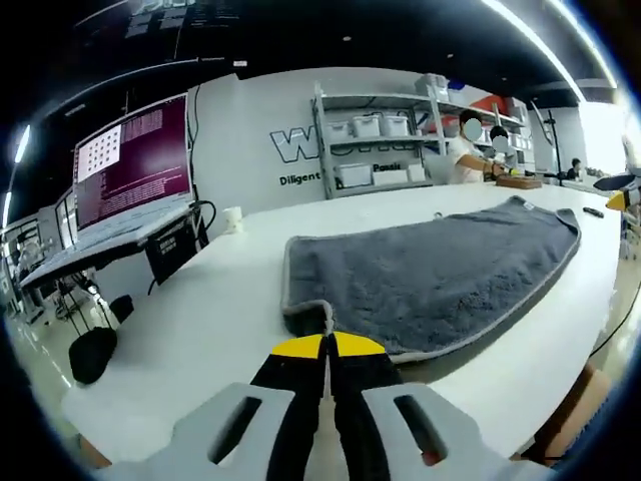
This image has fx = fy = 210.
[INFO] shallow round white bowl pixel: no shallow round white bowl visible
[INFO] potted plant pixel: potted plant not visible
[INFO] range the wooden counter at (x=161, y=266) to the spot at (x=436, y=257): wooden counter not found
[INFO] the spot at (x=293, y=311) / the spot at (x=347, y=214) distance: 512 millimetres
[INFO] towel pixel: (x=441, y=271)
